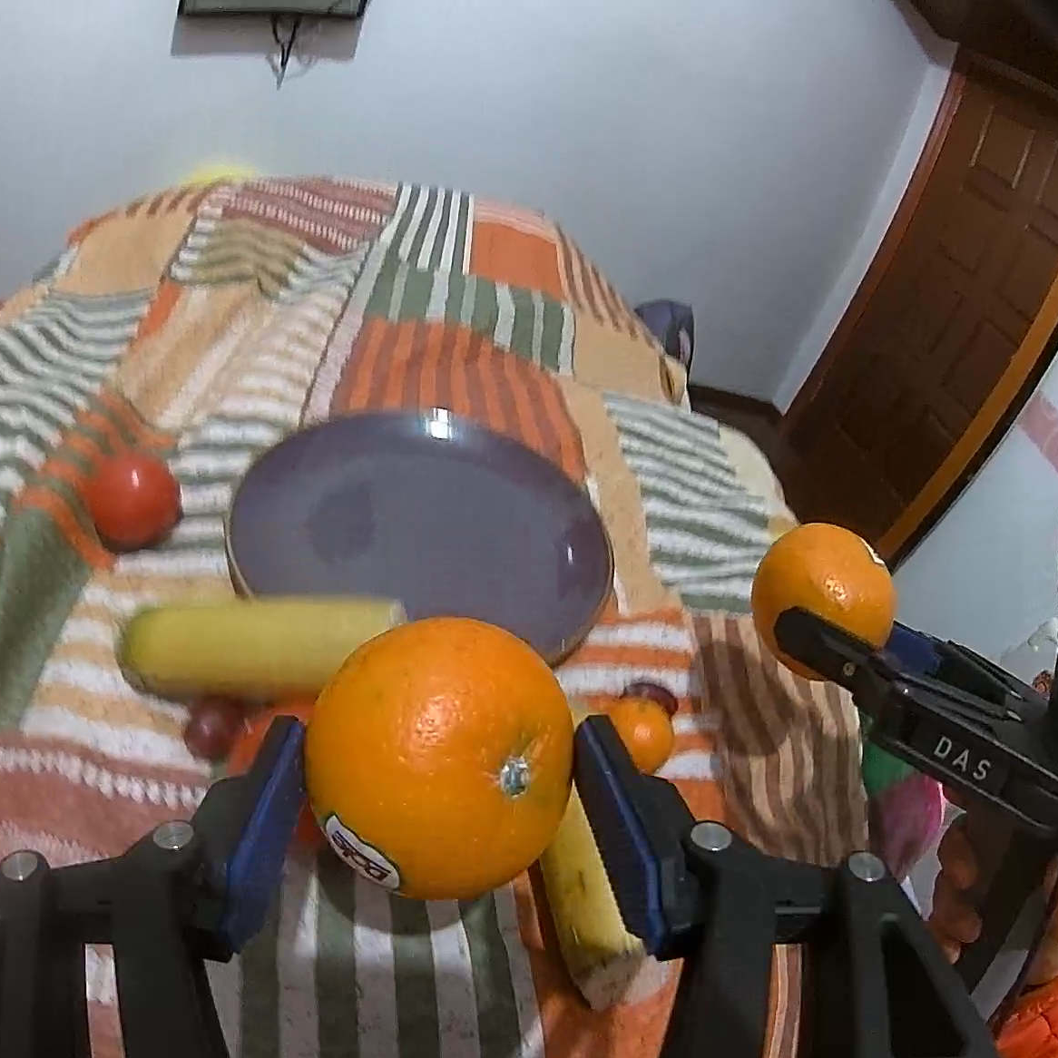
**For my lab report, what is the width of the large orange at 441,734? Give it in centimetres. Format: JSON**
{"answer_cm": 5.3}

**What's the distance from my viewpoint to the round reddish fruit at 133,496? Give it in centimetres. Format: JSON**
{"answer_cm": 23.4}

